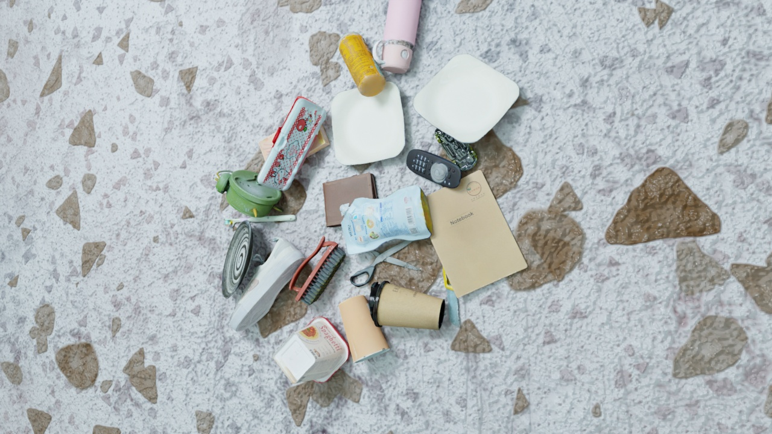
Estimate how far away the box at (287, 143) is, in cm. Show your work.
Opposite edges: (312, 101), (269, 187)
Physical span parallel to the image plane: about 20.2 cm
Span in pixels = sqrt((312 - 269)^2 + (187 - 101)^2) = 96 px
Focal length: about 550 px
Distance = focal length * physical span / span in pixels = 550 * 20.2 / 96 = 115.7 cm
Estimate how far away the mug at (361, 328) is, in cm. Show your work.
Opposite edges: (350, 297), (372, 357)
Physical span parallel to the image plane: about 13.0 cm
Span in pixels = sqrt((372 - 350)^2 + (357 - 297)^2) = 64 px
Distance = focal length * physical span / span in pixels = 550 * 13.0 / 64 = 111.7 cm
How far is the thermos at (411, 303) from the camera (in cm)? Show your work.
Opposite edges: (368, 303), (445, 307)
Physical span parallel to the image plane: about 15.2 cm
Span in pixels = sqrt((445 - 368)^2 + (307 - 303)^2) = 77 px
Distance = focal length * physical span / span in pixels = 550 * 15.2 / 77 = 108.6 cm
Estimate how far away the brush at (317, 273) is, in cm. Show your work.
Opposite edges: (337, 243), (295, 300)
Physical span parallel to the image plane: about 15.1 cm
Span in pixels = sqrt((337 - 295)^2 + (300 - 243)^2) = 71 px
Distance = focal length * physical span / span in pixels = 550 * 15.1 / 71 = 117.0 cm
